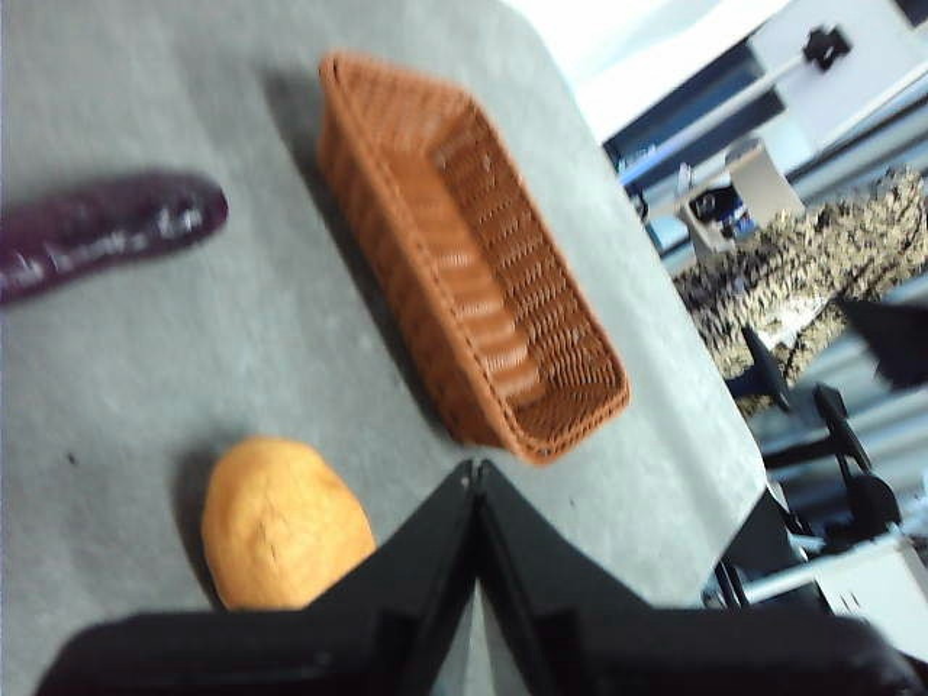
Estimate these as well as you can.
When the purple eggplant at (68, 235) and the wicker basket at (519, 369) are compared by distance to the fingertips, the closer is the purple eggplant.
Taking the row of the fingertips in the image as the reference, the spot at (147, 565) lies below it.
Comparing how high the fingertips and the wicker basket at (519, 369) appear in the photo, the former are lower.
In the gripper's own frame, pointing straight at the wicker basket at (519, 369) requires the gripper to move down.
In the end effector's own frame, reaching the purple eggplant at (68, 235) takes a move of 161 mm left, 22 mm up and 146 mm forward.
